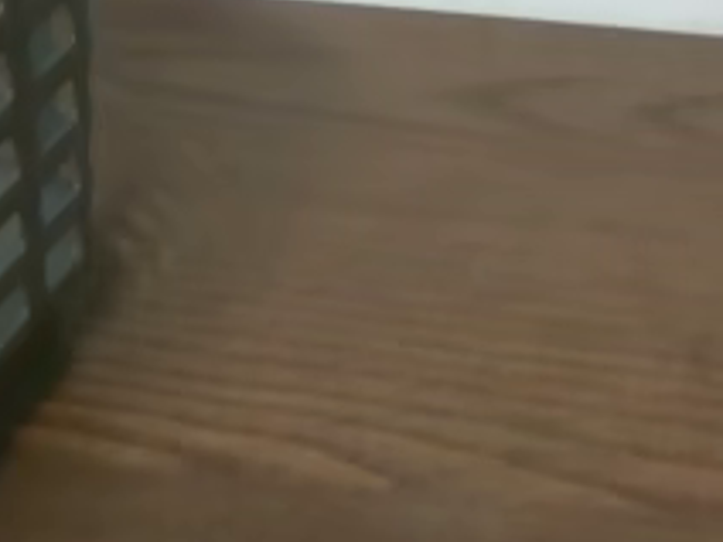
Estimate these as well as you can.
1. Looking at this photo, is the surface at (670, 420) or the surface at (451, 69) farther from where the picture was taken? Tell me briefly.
The surface at (451, 69) is more distant.
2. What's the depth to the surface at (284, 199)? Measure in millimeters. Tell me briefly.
Roughly 448 millimetres.
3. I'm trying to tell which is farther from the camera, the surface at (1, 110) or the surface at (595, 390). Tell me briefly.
Probably the surface at (595, 390).
